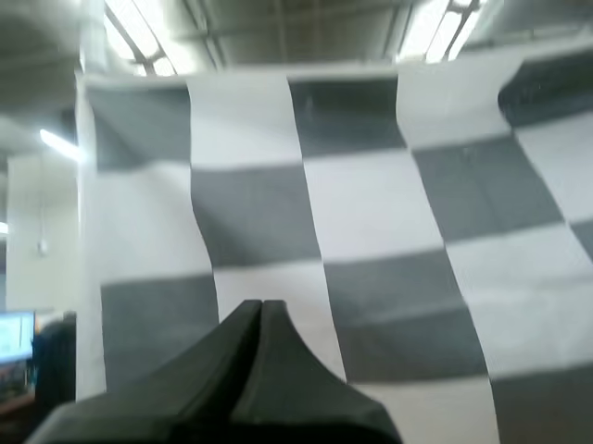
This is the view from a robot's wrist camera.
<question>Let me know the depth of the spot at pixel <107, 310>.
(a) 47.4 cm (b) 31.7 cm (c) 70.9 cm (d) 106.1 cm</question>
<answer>a</answer>
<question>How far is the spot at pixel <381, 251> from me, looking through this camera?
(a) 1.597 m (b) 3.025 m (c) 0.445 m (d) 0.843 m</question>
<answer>c</answer>
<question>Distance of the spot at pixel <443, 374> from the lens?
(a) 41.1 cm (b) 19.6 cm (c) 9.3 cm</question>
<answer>a</answer>
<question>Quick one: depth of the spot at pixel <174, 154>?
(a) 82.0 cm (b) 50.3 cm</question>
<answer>b</answer>
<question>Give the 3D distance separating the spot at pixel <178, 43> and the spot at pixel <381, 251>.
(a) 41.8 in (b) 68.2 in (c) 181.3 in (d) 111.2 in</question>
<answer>d</answer>
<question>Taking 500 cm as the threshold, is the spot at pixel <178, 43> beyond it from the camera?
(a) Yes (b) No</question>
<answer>b</answer>
